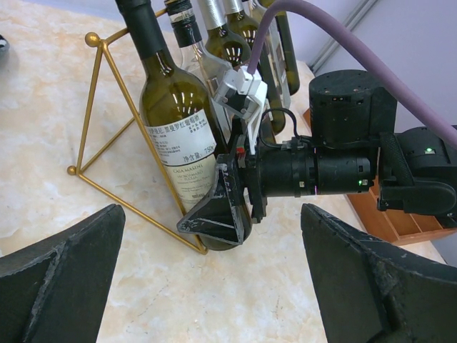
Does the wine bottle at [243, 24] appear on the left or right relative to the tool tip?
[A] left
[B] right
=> [B] right
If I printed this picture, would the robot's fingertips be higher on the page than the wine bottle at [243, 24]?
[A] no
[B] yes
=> [A] no
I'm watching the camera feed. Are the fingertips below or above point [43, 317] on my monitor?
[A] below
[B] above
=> [B] above
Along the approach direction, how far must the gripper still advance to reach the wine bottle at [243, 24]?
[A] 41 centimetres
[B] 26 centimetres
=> [A] 41 centimetres
